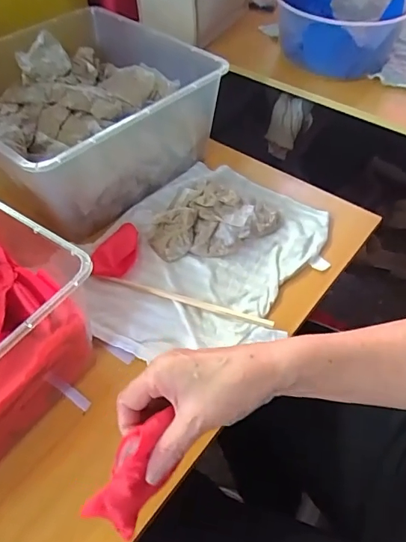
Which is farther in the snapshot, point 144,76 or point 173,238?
point 144,76

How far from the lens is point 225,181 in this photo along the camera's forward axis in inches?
25.04

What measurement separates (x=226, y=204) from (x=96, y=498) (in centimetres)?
35.2

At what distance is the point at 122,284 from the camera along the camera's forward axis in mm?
527

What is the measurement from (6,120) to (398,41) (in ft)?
2.242

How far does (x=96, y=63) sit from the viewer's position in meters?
0.721

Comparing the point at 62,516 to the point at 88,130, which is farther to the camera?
the point at 88,130

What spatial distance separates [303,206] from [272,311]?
0.181 meters

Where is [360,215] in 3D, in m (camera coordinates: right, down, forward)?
(0.214, -0.076, 0.601)

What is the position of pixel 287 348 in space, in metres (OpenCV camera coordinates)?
(0.065, 0.059, 0.344)

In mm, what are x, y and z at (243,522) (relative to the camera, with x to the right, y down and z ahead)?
(39, 242, 437)

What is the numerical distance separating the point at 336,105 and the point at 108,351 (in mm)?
515

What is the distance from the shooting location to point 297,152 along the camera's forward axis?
40.66 inches

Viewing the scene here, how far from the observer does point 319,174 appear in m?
1.089

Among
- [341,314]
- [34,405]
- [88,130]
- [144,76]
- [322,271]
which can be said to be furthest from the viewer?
[341,314]

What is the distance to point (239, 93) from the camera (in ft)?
3.726

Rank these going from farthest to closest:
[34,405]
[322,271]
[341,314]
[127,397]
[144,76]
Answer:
[341,314] → [144,76] → [322,271] → [34,405] → [127,397]

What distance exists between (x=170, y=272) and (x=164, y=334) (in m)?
0.084

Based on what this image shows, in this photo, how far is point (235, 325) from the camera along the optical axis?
0.485 meters

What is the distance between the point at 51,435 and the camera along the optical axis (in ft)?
1.405

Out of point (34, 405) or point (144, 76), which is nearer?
point (34, 405)

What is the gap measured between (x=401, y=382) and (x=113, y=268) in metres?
0.329

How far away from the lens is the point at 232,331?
48.3 centimetres
